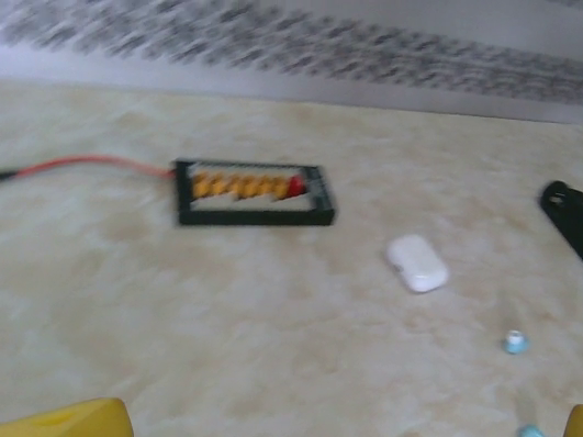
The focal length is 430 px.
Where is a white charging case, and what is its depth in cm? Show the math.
Position in the image: (411, 255)
Opposite edges: (398, 238), (435, 288)
Apparent size = √((435 − 398)² + (288 − 238)²) = 62 px
Actual size ≈ 5.7 cm
Depth = focal length × actual size / apparent size = 430 × 5.7 / 62 = 39.5 cm
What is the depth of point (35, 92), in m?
0.415
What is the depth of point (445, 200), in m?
0.498
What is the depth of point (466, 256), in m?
0.447
